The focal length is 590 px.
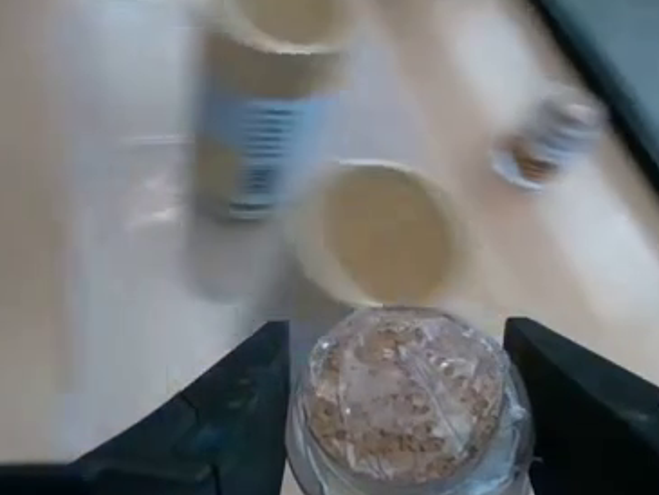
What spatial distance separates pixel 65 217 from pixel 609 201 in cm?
33.2

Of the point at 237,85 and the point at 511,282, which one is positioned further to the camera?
the point at 511,282

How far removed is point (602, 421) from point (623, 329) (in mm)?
299

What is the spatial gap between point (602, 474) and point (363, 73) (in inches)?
13.76

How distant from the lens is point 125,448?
0.206 ft

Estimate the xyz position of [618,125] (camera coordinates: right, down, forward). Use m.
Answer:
(0.213, -0.090, 0.431)

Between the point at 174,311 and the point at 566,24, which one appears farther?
the point at 566,24

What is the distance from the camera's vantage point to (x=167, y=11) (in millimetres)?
372

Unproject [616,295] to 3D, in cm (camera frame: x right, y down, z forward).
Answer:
(17.3, 2.9, 35.0)

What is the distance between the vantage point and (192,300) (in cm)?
27.5

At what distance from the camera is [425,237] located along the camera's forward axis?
183 millimetres

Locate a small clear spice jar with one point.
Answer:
[410, 420]

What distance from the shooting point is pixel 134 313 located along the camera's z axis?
0.868 ft

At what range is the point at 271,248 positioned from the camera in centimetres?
30.1

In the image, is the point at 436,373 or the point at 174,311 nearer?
the point at 436,373

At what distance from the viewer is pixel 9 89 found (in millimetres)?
311

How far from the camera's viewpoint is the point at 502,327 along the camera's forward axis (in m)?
0.315

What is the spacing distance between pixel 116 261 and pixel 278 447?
0.687ft
